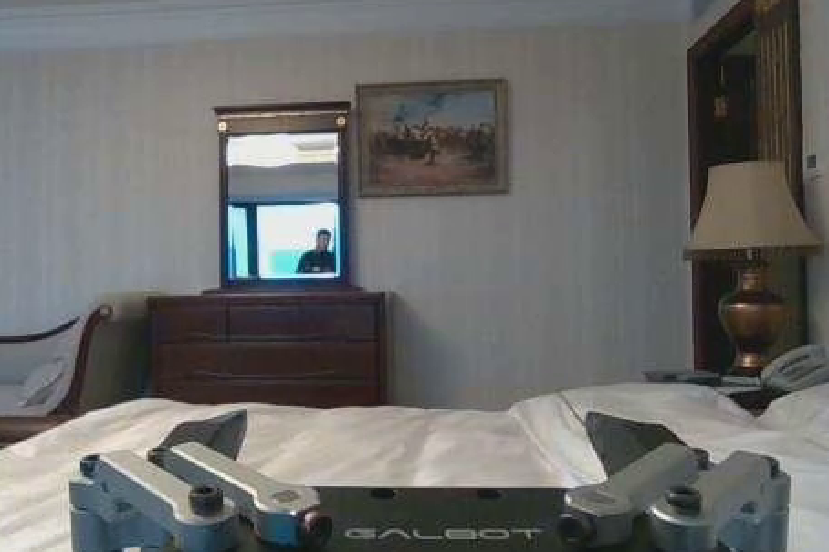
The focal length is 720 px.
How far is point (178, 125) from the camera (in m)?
3.82
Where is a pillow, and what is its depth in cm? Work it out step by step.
Location: (41, 382)
Endpoints: (27, 406), (53, 360)
Size in pixels = √((53 − 27)² + (406 − 360)²) = 53 px
True size ≈ 23.1 cm
Depth = focal length × true size ÷ size in pixels = 720 × 23.1 ÷ 53 = 313.8 cm
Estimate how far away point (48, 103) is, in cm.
387.8
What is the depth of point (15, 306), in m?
3.87
